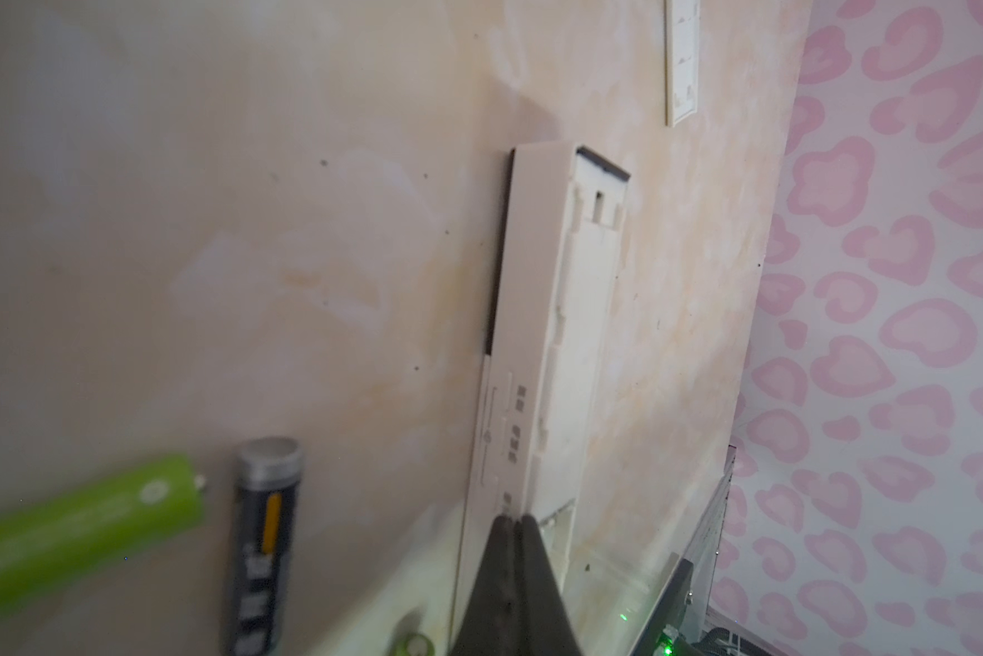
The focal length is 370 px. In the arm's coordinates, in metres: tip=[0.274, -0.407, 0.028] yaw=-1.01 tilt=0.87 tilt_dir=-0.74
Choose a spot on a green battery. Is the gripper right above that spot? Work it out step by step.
Green battery: at (95, 512)
Where the gripper would land: (453, 501)
Gap right in the picture ≈ -0.062 m
Gap up in the picture ≈ 0.040 m (measured in the arm's xy plane; from this camera angle, the point appears below the landing spot)
Picture right, in the arm's axes = (cos(yaw), sin(yaw)) = (cos(-1.01), sin(-1.01)) = (0.532, -0.847)
Picture up, in the arm's axes = (-sin(yaw), cos(yaw)) = (0.847, 0.532)
Move = gap right × picture right + gap up × picture up = -0.062 × (0.532, -0.847) + 0.040 × (0.847, 0.532) = (0.001, 0.074) m
New position = tip + move = (0.274, -0.407) + (0.001, 0.074) = (0.275, -0.333) m
Distance to move = √(0.001² + 0.074²) = 0.074 m
Lined up (within 0.02 m)? 0.074 ≥ 0.02, so no
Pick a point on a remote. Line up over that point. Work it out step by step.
Remote: at (546, 336)
Where the gripper would land: (453, 501)
Gap right in the picture ≈ 0.013 m
Gap up in the picture ≈ 0.047 m
Picture right, in the arm's axes = (cos(yaw), sin(yaw)) = (cos(-1.01), sin(-1.01)) = (0.532, -0.847)
Picture up, in the arm's axes = (-sin(yaw), cos(yaw)) = (0.847, 0.532)
Move = gap right × picture right + gap up × picture up = 0.013 × (0.532, -0.847) + 0.047 × (0.847, 0.532) = (0.047, 0.014) m
New position = tip + move = (0.274, -0.407) + (0.047, 0.014) = (0.321, -0.393) m
Distance to move = √(0.047² + 0.014²) = 0.049 m
Lined up to begin with (within 0.02 m)? 0.049 ≥ 0.02, so no
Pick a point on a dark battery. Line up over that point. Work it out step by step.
Dark battery: at (262, 540)
Where the gripper would land: (453, 501)
Gap right in the picture ≈ -0.046 m
Gap up in the picture ≈ 0.026 m (measured in the arm's xy plane; from this camera angle, the point appears below the landing spot)
Picture right, in the arm's axes = (cos(yaw), sin(yaw)) = (cos(-1.01), sin(-1.01)) = (0.532, -0.847)
Picture up, in the arm's axes = (-sin(yaw), cos(yaw)) = (0.847, 0.532)
Move = gap right × picture right + gap up × picture up = -0.046 × (0.532, -0.847) + 0.026 × (0.847, 0.532) = (-0.002, 0.053) m
New position = tip + move = (0.274, -0.407) + (-0.002, 0.053) = (0.272, -0.354) m
Distance to move = √((-0.002)² + 0.053²) = 0.053 m
Lined up to begin with (within 0.02 m)? 0.053 ≥ 0.02, so no
